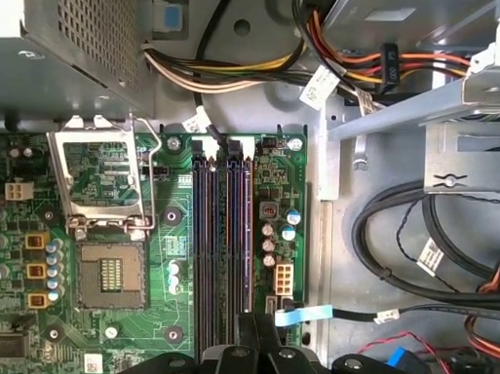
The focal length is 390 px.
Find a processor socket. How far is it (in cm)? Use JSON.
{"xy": [110, 272], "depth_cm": 23.5}
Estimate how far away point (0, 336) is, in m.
0.238
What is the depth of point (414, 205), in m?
0.241
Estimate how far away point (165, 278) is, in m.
0.236
